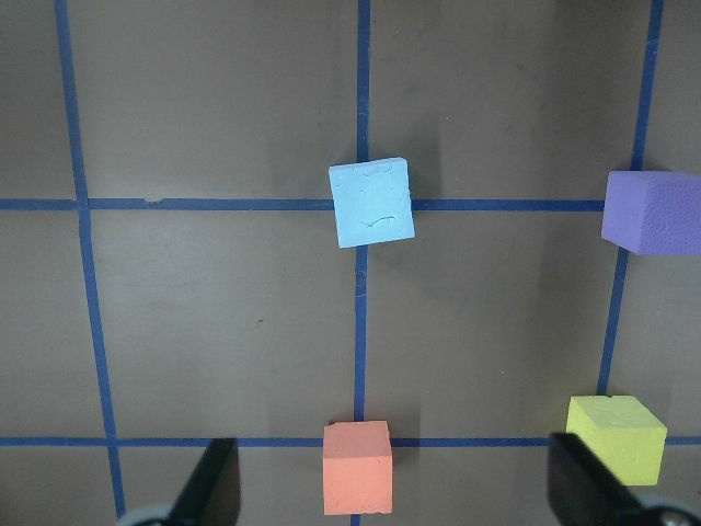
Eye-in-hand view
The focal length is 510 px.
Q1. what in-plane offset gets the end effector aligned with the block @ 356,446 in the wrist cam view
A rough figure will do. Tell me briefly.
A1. The offset is 0 in to the left and 6 in down.

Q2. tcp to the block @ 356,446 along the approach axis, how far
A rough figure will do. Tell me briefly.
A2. About 11 in along the axis.

